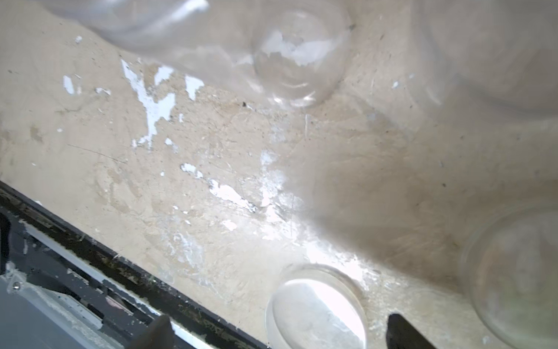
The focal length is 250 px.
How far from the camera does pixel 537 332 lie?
0.12m

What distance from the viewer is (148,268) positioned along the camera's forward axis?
0.21 meters

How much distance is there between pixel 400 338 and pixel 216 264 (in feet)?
0.45

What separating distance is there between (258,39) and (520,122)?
0.14 metres

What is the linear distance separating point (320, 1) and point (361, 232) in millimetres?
123

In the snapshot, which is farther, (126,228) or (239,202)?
(126,228)

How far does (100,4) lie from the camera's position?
8.08 inches

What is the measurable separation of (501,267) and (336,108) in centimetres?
11.2

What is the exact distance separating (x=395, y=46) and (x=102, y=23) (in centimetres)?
22.1

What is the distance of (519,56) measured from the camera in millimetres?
114

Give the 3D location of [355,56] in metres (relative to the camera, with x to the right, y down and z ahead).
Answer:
(0.041, -0.059, 0.139)

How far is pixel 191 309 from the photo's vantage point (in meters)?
0.21

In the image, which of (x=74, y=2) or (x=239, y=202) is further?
(x=74, y=2)

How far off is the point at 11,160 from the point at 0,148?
2.3 centimetres

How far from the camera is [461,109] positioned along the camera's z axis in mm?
123

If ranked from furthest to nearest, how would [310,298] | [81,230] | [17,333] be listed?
[17,333] > [81,230] > [310,298]

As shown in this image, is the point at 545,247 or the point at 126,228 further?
the point at 126,228

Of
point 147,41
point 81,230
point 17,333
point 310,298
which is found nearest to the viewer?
point 310,298

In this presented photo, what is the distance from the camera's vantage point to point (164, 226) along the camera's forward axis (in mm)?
203

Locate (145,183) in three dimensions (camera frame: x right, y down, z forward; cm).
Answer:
(-11.0, 0.7, 20.6)

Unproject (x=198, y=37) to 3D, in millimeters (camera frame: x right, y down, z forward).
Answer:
(-55, -86, 174)

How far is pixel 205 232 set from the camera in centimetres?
18.7

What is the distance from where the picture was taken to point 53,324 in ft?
0.90
